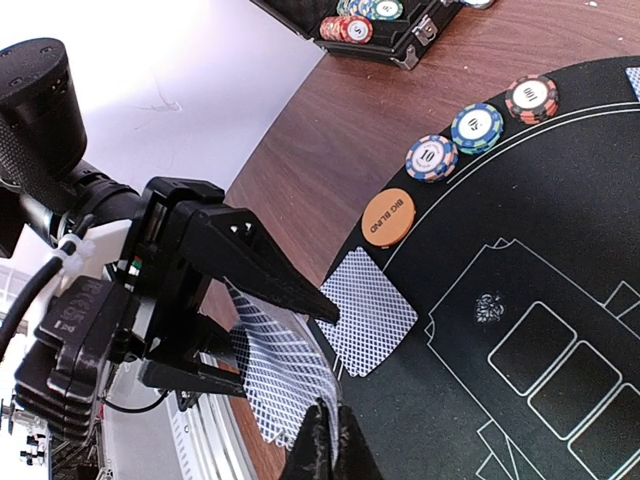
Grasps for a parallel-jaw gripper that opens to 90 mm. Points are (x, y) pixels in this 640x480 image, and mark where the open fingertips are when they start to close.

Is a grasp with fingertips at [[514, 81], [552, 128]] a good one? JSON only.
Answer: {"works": true}

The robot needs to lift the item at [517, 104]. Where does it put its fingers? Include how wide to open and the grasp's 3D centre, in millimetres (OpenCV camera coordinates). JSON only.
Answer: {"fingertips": [[525, 66], [544, 146]], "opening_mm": 82, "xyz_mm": [152, -98, 201]}

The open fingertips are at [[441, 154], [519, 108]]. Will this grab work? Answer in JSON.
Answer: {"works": false, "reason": "finger_hits_object"}

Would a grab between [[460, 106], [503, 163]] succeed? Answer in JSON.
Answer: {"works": true}

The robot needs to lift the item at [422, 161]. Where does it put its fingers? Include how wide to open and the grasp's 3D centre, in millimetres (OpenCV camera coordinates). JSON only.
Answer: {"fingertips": [[444, 125], [470, 171]], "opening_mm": 55, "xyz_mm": [101, -69, 240]}

